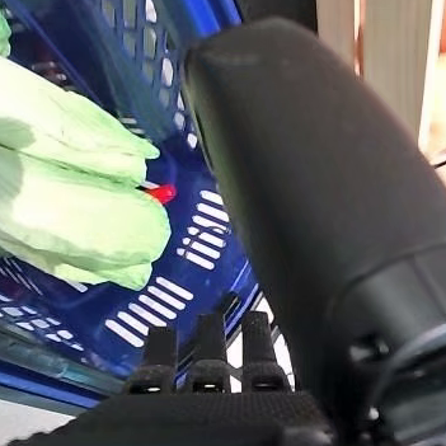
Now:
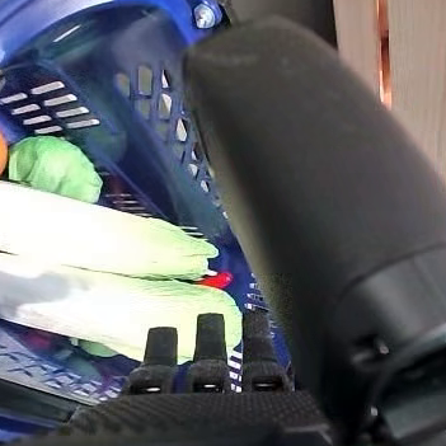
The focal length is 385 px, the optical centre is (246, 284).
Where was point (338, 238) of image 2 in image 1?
on the gripper
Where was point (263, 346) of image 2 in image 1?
on the gripper
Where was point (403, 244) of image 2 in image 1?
on the gripper
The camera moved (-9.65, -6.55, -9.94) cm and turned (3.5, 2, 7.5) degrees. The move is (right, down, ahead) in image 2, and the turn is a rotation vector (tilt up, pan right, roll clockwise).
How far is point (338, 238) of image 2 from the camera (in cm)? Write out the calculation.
Match in image 1: it moves with the camera, so can't triangulate
Estimated depth: about 5.5 cm
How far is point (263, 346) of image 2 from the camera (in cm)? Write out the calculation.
Match in image 1: it moves with the camera, so can't triangulate
Estimated depth: about 11.7 cm
